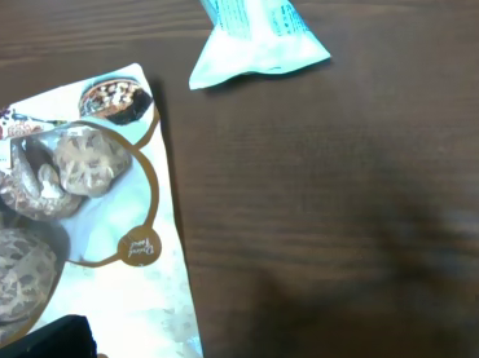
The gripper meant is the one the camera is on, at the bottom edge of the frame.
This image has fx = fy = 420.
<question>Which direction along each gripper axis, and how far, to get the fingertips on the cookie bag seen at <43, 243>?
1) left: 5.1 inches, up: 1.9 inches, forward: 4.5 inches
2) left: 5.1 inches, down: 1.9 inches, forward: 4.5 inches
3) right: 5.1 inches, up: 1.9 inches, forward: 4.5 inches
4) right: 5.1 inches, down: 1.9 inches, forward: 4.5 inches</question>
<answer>2) left: 5.1 inches, down: 1.9 inches, forward: 4.5 inches</answer>
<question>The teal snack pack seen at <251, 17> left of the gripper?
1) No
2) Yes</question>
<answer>2) Yes</answer>
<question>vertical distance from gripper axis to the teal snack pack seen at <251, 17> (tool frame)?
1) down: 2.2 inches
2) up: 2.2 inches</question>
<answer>2) up: 2.2 inches</answer>
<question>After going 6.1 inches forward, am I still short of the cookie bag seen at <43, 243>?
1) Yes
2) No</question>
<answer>2) No</answer>
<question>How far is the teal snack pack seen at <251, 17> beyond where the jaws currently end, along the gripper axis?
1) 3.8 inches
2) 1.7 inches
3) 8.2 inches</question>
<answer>3) 8.2 inches</answer>
